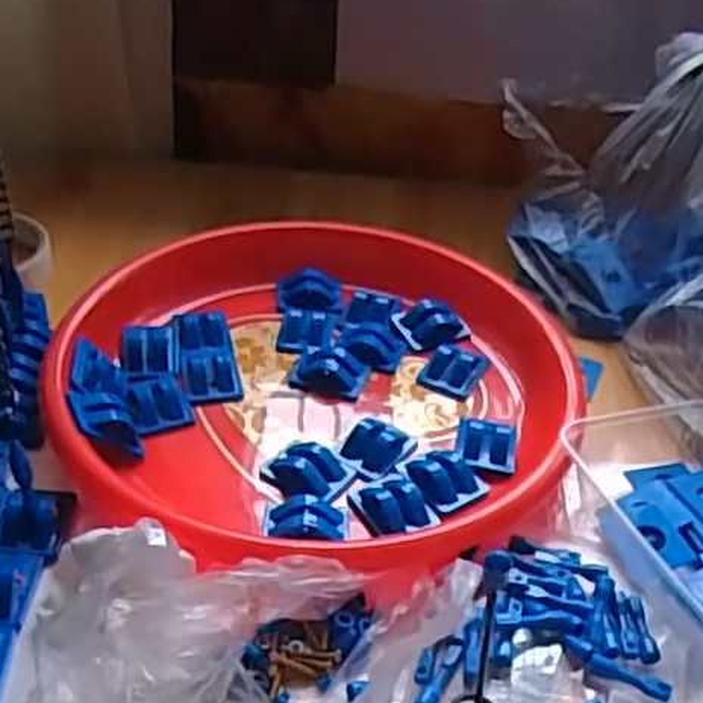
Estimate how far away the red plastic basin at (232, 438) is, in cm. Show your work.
Endpoints: (41, 383), (586, 408)
Real size ≈ 31.8 cm
Apparent size = √((586 − 41)² + (408 − 383)²) = 546 px
Focal length ≈ 960 px
Depth = focal length × real size / apparent size = 960 × 31.8 / 546 = 55.9 cm
